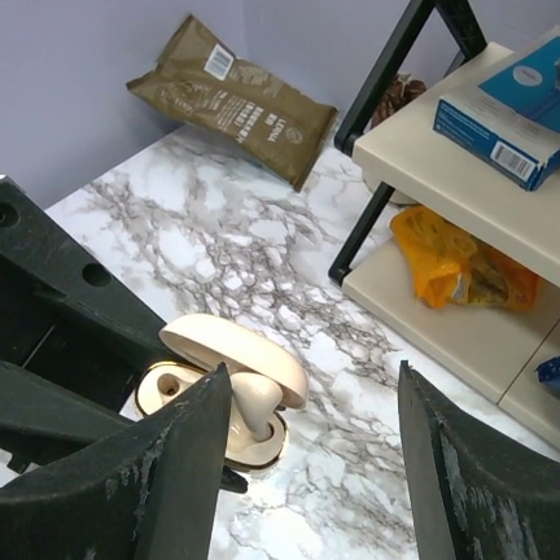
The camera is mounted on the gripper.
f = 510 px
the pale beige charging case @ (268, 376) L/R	left
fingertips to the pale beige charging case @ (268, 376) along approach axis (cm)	0.7
